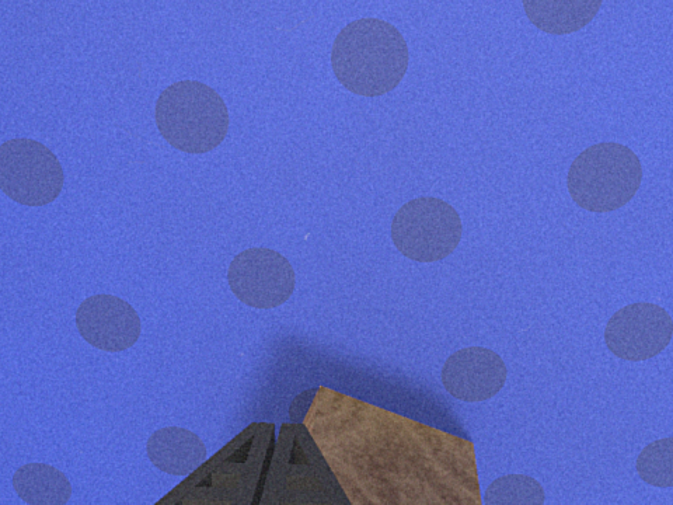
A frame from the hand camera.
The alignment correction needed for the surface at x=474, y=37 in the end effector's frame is 3.6 cm to the right and 3.1 cm up.
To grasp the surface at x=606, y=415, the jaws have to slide right.
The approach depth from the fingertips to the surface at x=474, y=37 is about 12.5 cm.
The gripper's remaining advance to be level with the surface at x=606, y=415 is 12.6 cm.
